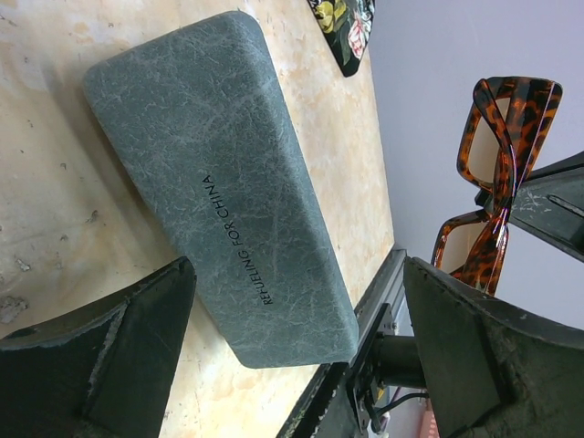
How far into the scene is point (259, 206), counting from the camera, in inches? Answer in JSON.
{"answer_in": 5.4}
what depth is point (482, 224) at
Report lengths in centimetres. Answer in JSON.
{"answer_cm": 21.0}
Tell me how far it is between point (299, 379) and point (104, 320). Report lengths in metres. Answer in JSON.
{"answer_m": 0.244}
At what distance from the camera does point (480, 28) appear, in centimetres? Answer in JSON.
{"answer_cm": 57.9}
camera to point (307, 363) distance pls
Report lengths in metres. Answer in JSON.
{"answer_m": 0.181}
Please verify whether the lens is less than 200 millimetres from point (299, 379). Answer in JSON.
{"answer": false}
